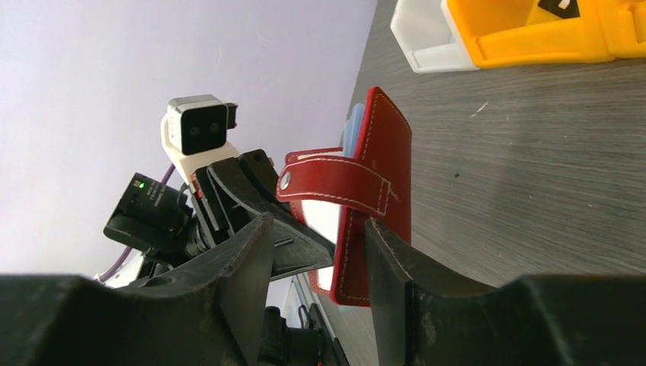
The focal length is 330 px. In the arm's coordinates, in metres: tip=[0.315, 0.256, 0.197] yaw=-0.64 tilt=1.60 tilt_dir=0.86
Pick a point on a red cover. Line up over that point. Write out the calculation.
Red cover: at (364, 182)
Where the gripper would land: (596, 290)
Error right in the image: about 0.011 m (measured parallel to the ground, though from here the point appears left of the landing spot)
Error up in the image: about 0.022 m
Image right, in the arm's axes = (cos(yaw), sin(yaw)) = (cos(-0.64), sin(-0.64)) = (0.802, -0.597)
Image up, in the arm's axes = (-sin(yaw), cos(yaw)) = (0.597, 0.802)
Move = error right * image right + error up * image up = 0.011 * (0.802, -0.597) + 0.022 * (0.597, 0.802) = (0.022, 0.011) m
New position = tip + move = (0.315, 0.256) + (0.022, 0.011) = (0.337, 0.267) m
Length of the move = sqrt(0.022^2 + 0.011^2) = 0.025 m
Lined up already (within 0.02 m)? 0.025 >= 0.02, so no
